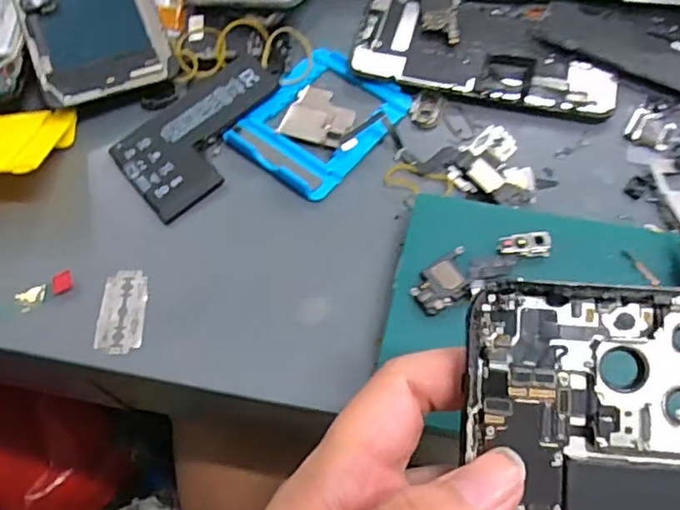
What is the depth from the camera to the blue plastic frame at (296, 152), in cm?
32.5
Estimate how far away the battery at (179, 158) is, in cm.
32.6
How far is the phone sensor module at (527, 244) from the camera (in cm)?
26.8
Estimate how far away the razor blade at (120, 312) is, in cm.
28.6
